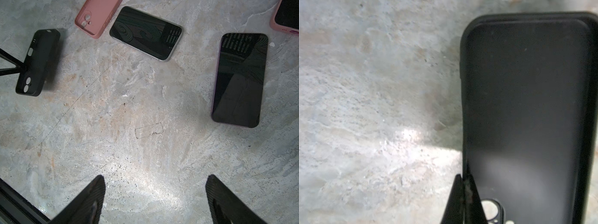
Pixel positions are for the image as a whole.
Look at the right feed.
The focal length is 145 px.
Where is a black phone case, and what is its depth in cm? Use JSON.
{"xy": [528, 111], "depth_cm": 9.6}
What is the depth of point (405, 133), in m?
0.107
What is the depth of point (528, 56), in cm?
8.7
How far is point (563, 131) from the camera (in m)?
0.099
